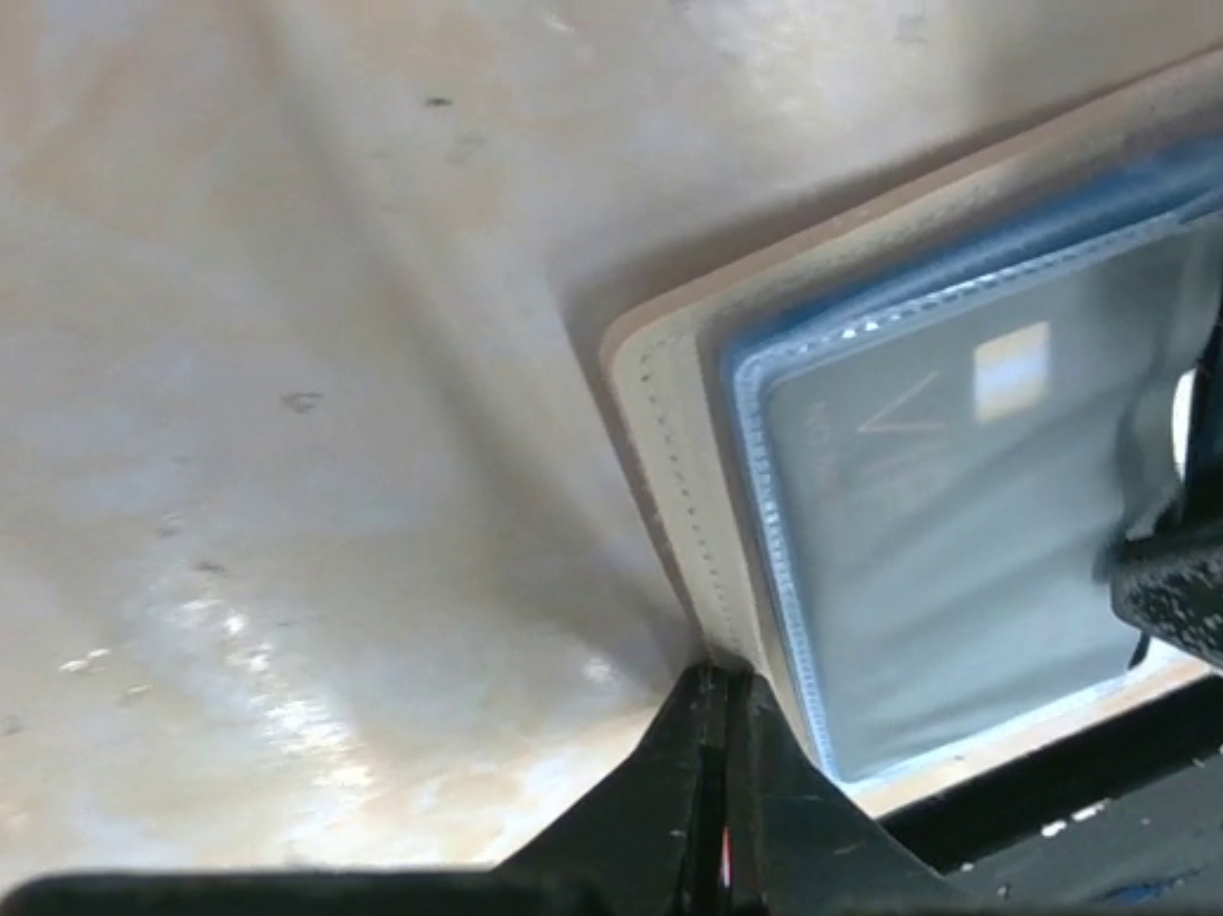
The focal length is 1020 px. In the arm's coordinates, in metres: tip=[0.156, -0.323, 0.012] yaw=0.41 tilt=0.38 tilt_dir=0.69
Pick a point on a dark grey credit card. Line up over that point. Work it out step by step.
Dark grey credit card: pixel (931, 520)
Where the gripper would land: (714, 687)
Error right in the image ≈ 0.026 m
Error up in the image ≈ 0.032 m
Image right, in the arm's axes = (cos(yaw), sin(yaw)) = (cos(0.41), sin(0.41)) = (0.917, 0.399)
Image up, in the arm's axes = (-sin(yaw), cos(yaw)) = (-0.399, 0.917)
Move = error right × image right + error up × image up = 0.026 × (0.917, 0.399) + 0.032 × (-0.399, 0.917) = (0.011, 0.040) m
Goal = tip + move = (0.156, -0.323) + (0.011, 0.040) = (0.167, -0.283) m
Length of the move = √(0.011² + 0.040²) = 0.041 m
Lined up already (within 0.02 m)? 0.041 ≥ 0.02, so no
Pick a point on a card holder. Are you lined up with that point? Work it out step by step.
Card holder: pixel (657, 449)
Where the gripper would land: (714, 687)
Error right in the image ≈ -0.008 m
Error up in the image ≈ 0.048 m
Image right, in the arm's axes = (cos(yaw), sin(yaw)) = (cos(0.41), sin(0.41)) = (0.917, 0.399)
Image up, in the arm's axes = (-sin(yaw), cos(yaw)) = (-0.399, 0.917)
Move = error right × image right + error up × image up = -0.008 × (0.917, 0.399) + 0.048 × (-0.399, 0.917) = (-0.026, 0.041) m
Goal = tip + move = (0.156, -0.323) + (-0.026, 0.041) = (0.130, -0.282) m
Length of the move = √((-0.026)² + 0.041²) = 0.049 m
Lined up (within 0.02 m)? 0.049 ≥ 0.02, so no
